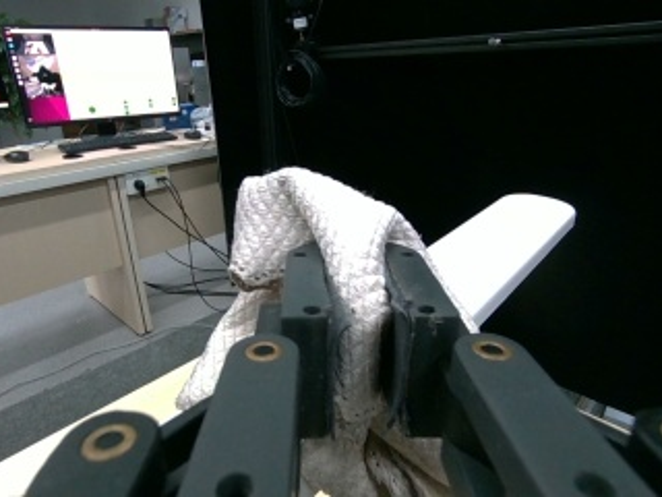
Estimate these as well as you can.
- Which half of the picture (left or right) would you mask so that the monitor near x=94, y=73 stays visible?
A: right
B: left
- A
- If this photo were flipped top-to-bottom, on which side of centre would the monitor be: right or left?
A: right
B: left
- B
